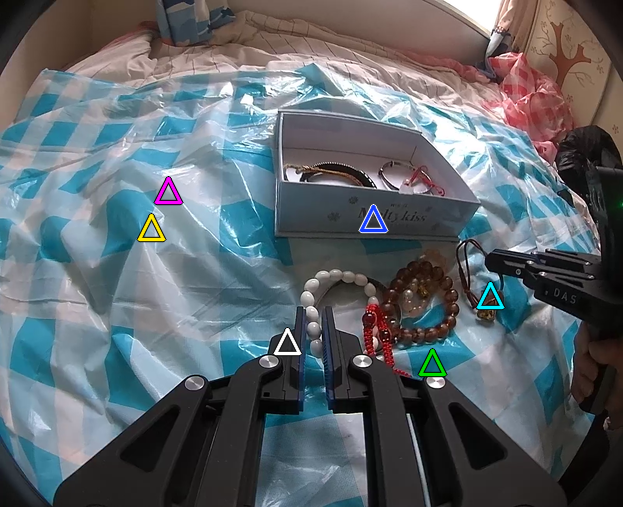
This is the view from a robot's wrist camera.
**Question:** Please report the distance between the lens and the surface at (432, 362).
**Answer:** 13.5 centimeters

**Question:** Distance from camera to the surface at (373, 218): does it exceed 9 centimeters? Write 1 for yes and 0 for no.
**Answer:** 1

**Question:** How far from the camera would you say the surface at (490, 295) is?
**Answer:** 17.4 centimeters

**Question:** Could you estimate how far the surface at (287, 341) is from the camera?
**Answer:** 9.5 centimeters

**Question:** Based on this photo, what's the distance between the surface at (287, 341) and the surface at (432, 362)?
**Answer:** 10.6 centimeters

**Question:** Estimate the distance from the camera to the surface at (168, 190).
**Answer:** 15.7 centimeters

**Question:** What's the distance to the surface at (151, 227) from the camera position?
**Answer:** 13.7 centimeters

